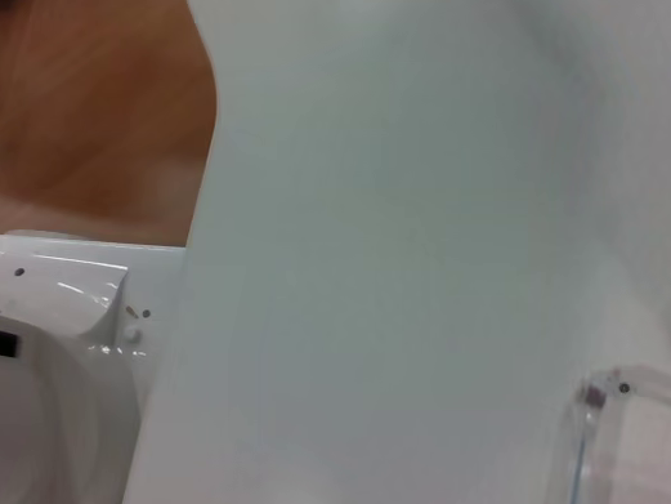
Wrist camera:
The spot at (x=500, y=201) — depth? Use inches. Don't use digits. nine inches
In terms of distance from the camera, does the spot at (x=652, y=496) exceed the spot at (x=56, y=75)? no
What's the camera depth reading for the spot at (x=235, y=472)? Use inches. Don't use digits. nine inches
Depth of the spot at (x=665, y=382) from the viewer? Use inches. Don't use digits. eight inches
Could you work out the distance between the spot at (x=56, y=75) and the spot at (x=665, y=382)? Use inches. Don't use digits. forty-three inches
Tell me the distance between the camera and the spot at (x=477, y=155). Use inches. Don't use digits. nine inches
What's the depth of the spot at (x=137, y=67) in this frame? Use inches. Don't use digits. forty-four inches
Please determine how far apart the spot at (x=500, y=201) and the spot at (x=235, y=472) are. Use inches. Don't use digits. four inches
